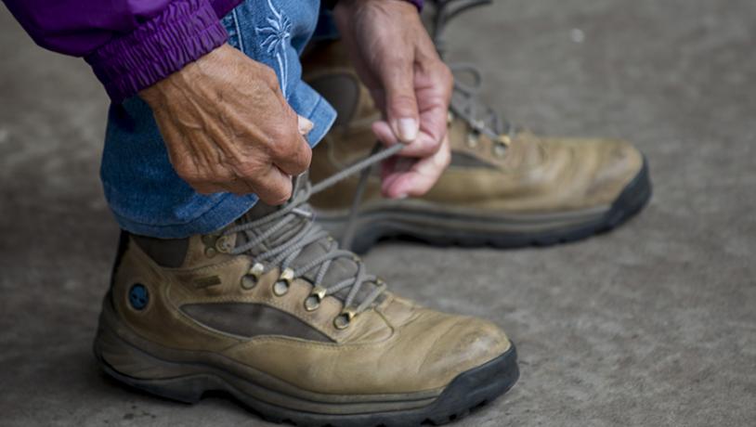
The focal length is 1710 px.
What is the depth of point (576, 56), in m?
1.630
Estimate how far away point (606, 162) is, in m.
1.273
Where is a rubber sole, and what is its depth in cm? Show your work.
Location: (492, 226)
Opposite edges: (333, 234), (645, 203)
Span in pixels = √((645 − 333)² + (234 − 203)²) = 314 px
Actual span ≈ 23.0 cm
Distance from the camera = focal length × actual span / span in pixels = 1710 × 23.0 / 314 = 125.3 cm
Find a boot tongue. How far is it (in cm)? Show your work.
Location: (308, 251)
Opposite edges: (253, 208), (368, 293)
Span in pixels = √((368 − 253)² + (293 − 208)²) = 143 px
Actual span ≈ 8.7 cm
Distance from the camera = focal length × actual span / span in pixels = 1710 × 8.7 / 143 = 104.0 cm
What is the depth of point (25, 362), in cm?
110.1
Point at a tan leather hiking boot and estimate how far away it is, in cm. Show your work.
Location: (475, 178)
Opposite edges: (317, 148), (640, 206)
Span in pixels = √((640 − 317)² + (206 − 148)²) = 328 px
Actual span ≈ 24.0 cm
Distance from the camera = focal length × actual span / span in pixels = 1710 × 24.0 / 328 = 125.1 cm
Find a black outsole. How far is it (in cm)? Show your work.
Location: (524, 239)
Opposite edges: (354, 251), (649, 198)
Span in pixels = √((649 − 354)² + (251 − 198)²) = 300 px
Actual span ≈ 22.0 cm
Distance from the camera = focal length × actual span / span in pixels = 1710 × 22.0 / 300 = 125.4 cm
